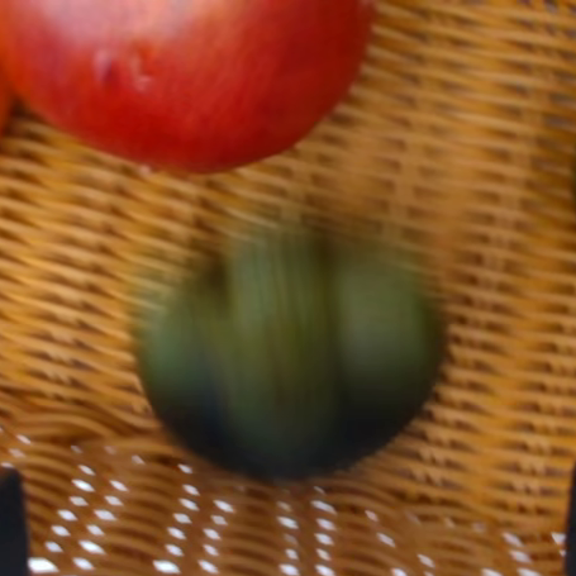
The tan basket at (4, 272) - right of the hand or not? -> no
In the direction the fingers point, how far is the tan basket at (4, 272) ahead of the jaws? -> 105mm
